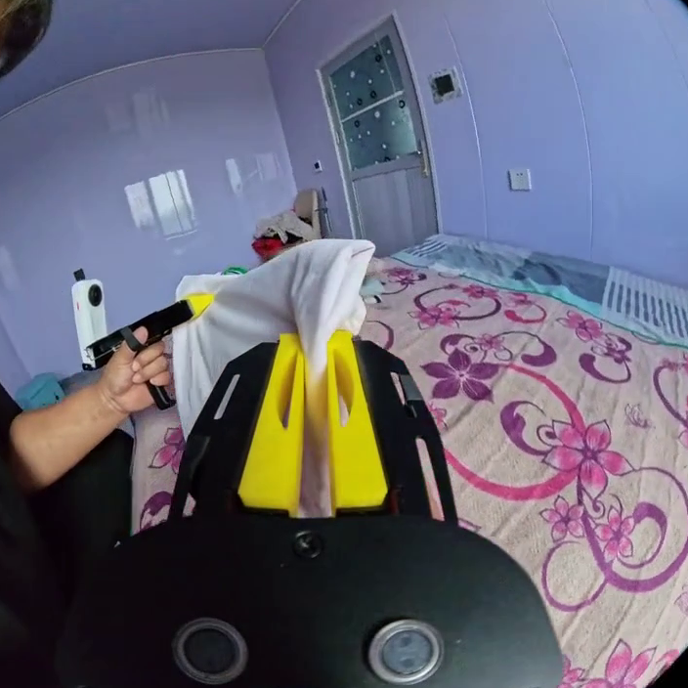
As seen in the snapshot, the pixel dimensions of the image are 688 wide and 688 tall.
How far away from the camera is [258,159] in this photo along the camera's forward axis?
2118 millimetres

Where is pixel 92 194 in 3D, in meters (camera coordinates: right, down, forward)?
(-2.033, -1.226, 1.440)

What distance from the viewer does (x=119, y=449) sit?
380mm

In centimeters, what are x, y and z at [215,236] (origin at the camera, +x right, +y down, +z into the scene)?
(-113.5, -95.7, 216.9)

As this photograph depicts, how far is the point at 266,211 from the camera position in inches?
91.77

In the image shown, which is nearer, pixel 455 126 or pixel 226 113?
pixel 455 126

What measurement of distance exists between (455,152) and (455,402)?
1315 mm

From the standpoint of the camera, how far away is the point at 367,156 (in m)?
1.596

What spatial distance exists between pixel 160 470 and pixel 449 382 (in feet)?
1.616

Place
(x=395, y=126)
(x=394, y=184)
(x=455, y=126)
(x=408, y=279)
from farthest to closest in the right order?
(x=394, y=184), (x=395, y=126), (x=455, y=126), (x=408, y=279)

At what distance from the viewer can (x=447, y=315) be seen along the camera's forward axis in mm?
643

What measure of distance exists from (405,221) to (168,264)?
1.954 metres

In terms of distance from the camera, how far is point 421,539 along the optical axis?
47mm

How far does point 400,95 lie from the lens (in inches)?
45.62

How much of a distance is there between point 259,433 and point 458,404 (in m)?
0.400

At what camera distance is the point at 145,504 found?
0.967ft

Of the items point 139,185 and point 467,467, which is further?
point 139,185

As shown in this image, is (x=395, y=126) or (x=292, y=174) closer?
(x=395, y=126)

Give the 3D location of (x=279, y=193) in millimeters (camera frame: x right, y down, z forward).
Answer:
(-595, -1425, 2334)

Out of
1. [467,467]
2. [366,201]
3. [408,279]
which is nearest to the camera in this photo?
[467,467]

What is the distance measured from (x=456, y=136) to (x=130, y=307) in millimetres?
2681

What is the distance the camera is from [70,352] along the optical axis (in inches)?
65.97

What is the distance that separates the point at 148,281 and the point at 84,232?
0.740m
